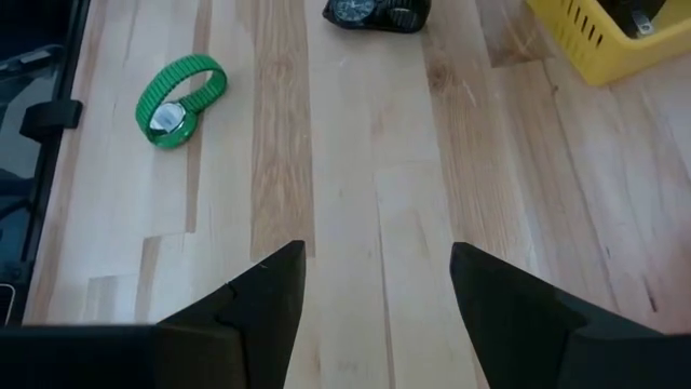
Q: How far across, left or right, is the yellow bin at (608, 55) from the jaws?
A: right 12.8 centimeters
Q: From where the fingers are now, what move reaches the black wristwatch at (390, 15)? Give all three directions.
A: right 2.3 centimeters, up 8.9 centimeters, forward 18.9 centimeters
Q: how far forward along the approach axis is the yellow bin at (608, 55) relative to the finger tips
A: 10.2 centimeters
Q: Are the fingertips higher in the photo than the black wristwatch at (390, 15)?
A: no
